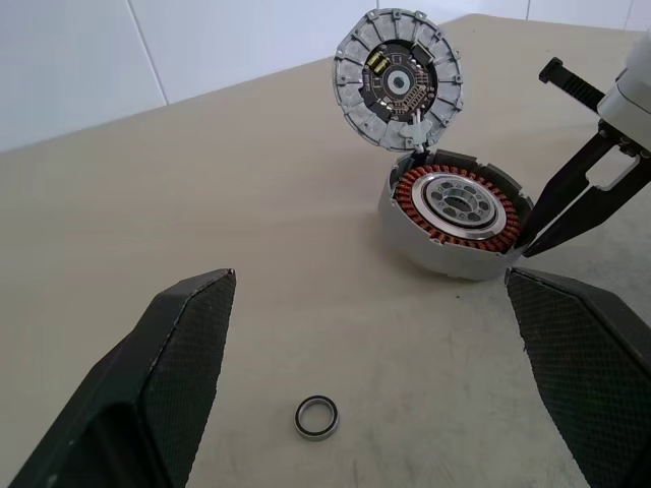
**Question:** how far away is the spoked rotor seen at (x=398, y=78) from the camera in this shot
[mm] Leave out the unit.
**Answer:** 239

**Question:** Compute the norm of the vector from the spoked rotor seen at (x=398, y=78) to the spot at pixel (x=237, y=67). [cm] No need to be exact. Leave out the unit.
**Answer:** 41

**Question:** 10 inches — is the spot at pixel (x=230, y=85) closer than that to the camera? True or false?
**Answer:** False

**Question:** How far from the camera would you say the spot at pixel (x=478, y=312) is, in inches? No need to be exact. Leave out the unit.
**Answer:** 8

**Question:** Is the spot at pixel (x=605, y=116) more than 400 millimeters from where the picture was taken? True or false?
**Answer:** False

